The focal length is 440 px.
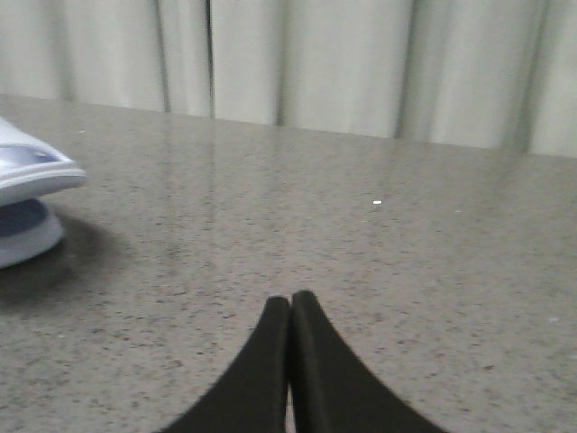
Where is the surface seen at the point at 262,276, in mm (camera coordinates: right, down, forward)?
(-20, 48, 305)

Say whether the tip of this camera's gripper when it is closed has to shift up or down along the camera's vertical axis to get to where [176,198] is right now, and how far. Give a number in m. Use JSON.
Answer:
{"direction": "up", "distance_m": 0.040}

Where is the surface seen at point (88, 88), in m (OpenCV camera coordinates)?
(-0.317, -0.185, 0.694)

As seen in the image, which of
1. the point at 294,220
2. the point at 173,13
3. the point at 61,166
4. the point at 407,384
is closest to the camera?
the point at 407,384

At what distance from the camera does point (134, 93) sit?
672 millimetres

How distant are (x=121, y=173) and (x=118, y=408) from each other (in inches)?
11.46

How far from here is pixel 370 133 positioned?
607 millimetres

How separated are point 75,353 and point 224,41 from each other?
468 mm

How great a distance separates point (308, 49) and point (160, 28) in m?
0.212

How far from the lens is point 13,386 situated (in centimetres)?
21.6

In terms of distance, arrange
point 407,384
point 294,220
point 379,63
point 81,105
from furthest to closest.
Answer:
point 81,105 > point 379,63 > point 294,220 > point 407,384

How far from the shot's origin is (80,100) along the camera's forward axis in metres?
0.706

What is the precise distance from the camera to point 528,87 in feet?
1.798

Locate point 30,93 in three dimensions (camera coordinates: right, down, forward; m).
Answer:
(-0.420, -0.182, 0.714)

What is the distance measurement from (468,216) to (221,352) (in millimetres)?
262

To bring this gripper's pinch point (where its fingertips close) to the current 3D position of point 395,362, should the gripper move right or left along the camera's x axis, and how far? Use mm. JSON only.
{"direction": "right", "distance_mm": 55}

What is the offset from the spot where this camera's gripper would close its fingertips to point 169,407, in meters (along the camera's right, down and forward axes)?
(-0.059, 0.063, 0.093)

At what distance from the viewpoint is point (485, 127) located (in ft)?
1.856

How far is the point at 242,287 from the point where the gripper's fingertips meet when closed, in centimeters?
18.1

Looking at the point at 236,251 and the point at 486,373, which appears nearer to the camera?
the point at 486,373

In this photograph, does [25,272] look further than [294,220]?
No

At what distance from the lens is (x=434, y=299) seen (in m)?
0.290

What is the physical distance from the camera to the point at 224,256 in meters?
0.325

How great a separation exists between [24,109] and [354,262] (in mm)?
564

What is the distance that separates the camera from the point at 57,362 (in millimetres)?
231

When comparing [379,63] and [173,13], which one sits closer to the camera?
[379,63]
